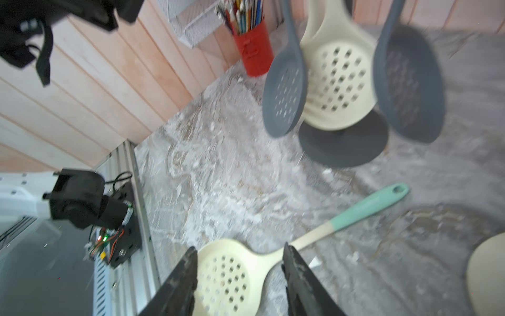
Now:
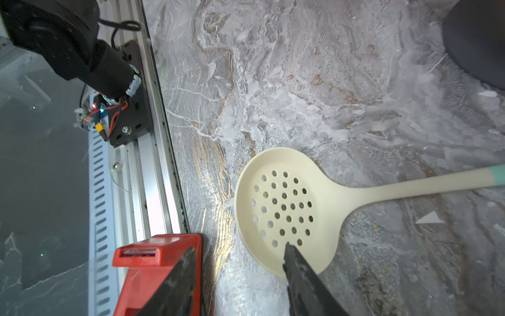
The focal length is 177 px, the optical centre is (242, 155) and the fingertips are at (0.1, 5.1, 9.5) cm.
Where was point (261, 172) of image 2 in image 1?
[205, 261]
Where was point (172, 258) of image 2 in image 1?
out of view
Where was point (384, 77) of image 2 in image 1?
[275, 173]
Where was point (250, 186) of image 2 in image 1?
[201, 274]
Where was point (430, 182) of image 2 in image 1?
[308, 235]
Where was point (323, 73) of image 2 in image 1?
[243, 178]
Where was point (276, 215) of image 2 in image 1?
[216, 291]
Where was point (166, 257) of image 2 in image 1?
out of view
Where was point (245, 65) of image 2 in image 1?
[198, 183]
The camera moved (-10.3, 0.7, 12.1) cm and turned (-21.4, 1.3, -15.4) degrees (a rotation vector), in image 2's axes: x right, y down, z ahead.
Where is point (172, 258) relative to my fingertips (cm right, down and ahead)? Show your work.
Match in image 1: out of view, so can't triangulate
Estimated depth ≈ 15.2 cm
Right of the camera ≈ -6.0 cm
Down from the camera ≈ 8.2 cm
Offset = (right, down, depth) - fingertips = (-6.0, 8.2, 15.2) - (0.1, 5.1, 9.5) = (-6.1, 3.1, 5.7) cm
Between the fingers? no
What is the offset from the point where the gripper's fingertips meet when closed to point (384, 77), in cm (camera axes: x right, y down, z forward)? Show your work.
Match in image 1: (275, 173)
Lens distortion: small
With the camera's turn undone = (275, 173) rotated by (21.4, -1.3, 15.4) degrees = (275, 114)
Shift in x = 275 - 384 = -109 px
Pixels from centre = 275 - 242 = 33 px
Depth = (focal length × move right - pixels from centre × move ahead) / shift = (177 × (-10.3) - 33 × 12.1) / (-109) = (-1823.1 - 399.3) / (-109) = -2222.4 / (-109) = 20.4 cm
Right of the camera ≈ 16.5 cm
Down from the camera ≈ -8.5 cm
Offset = (right, down, depth) - fingertips = (16.5, -8.5, 20.4) - (0.1, 5.1, 9.5) = (16.4, -13.6, 10.9) cm
Between the fingers? no
